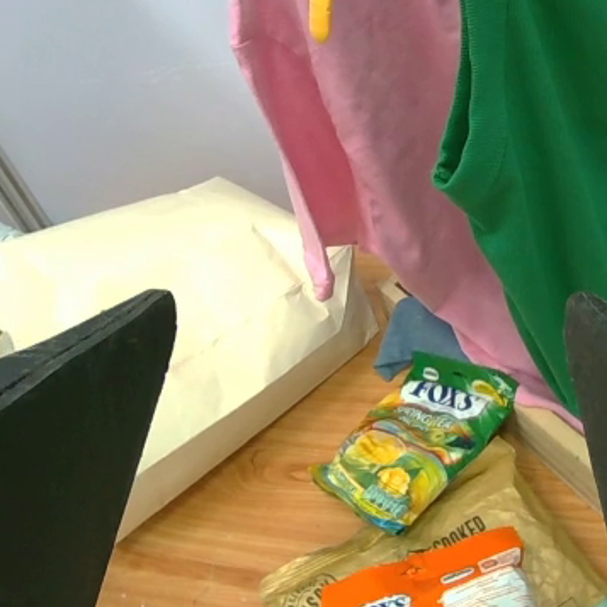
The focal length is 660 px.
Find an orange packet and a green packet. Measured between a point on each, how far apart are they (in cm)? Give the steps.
Orange packet: pixel (465, 587), depth ≈ 41.0 cm
Green packet: pixel (427, 429), depth ≈ 52.6 cm
Difference in the image plane ≈ 6.5 cm
Depth difference = 52.6 - 41.0 = 11.6 cm
Distance = sqrt(difference in the image plane^2 + depth difference^2) = sqrt(6.5^2 + 11.6^2) = 13.3 cm
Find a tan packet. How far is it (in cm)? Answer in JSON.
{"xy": [488, 497], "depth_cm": 47.1}
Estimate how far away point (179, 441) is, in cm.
52.6
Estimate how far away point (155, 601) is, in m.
0.505
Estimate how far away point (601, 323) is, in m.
0.126
